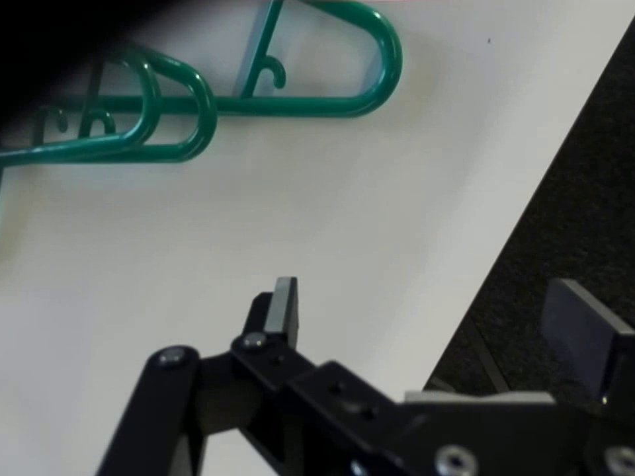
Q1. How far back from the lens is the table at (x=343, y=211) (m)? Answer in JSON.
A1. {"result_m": 0.218}

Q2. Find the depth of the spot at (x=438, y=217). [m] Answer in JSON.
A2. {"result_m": 0.207}

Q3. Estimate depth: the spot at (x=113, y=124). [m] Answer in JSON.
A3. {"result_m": 0.213}

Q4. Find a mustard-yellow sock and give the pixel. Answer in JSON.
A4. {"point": null}

